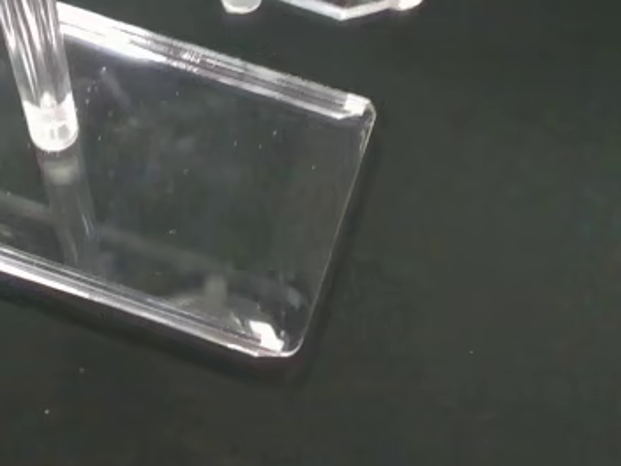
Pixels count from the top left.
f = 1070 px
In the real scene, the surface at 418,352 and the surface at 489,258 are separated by 4cm, point to point.
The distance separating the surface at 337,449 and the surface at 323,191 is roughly 8cm.
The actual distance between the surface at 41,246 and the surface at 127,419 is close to 6cm.
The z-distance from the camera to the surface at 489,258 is 36cm.
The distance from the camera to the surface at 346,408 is 33cm.
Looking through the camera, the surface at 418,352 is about 34cm away.
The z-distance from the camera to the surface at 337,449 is 33cm.
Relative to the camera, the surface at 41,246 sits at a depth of 34cm.
